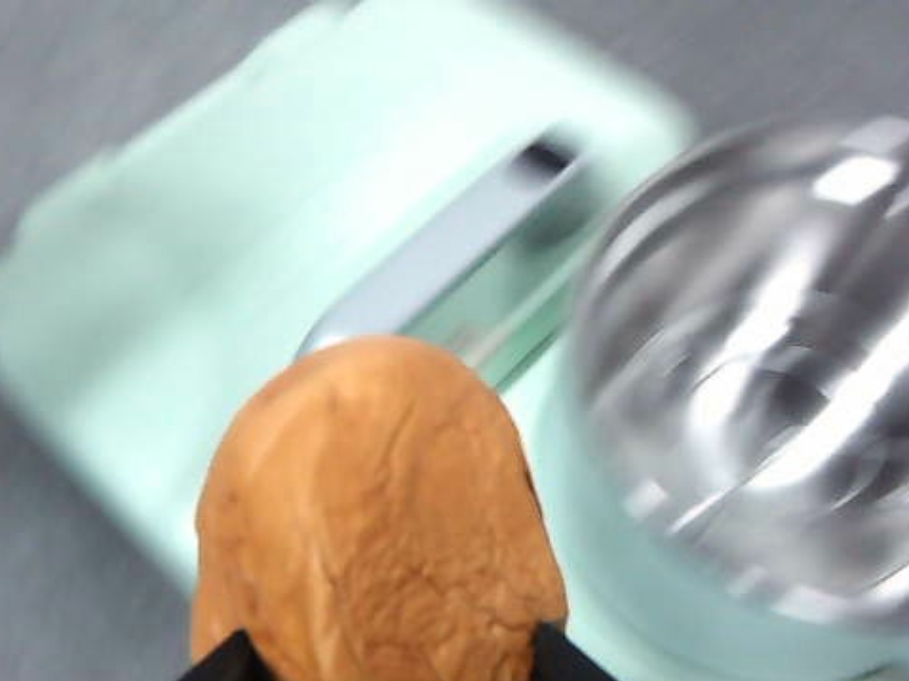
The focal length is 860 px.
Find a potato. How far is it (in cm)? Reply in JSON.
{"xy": [375, 609], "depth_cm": 10.5}
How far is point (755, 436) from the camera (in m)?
0.277
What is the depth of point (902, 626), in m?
0.208
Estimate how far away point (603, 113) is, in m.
0.345
